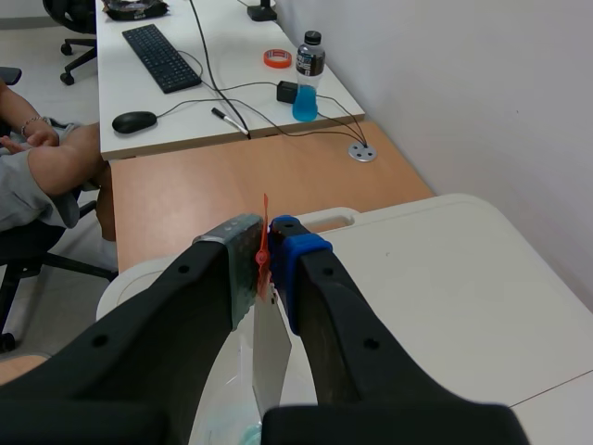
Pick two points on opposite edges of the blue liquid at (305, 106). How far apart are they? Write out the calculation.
True span: about 9.0 cm
Edge pixels: (305, 85), (305, 120)
Span in pixels = 120 - 85 = 35 px
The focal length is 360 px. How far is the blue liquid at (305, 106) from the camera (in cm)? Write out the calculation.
Distance from the camera = focal length * true span / span in pixels = 360 * 9.0 / 35 = 92.6 cm
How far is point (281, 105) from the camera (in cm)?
100.8
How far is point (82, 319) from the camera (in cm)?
132.0
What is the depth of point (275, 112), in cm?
98.3
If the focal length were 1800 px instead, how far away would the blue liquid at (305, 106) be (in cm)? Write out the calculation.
Distance from the camera = focal length * true span / span in pixels = 1800 * 9.0 / 35 = 462.9 cm
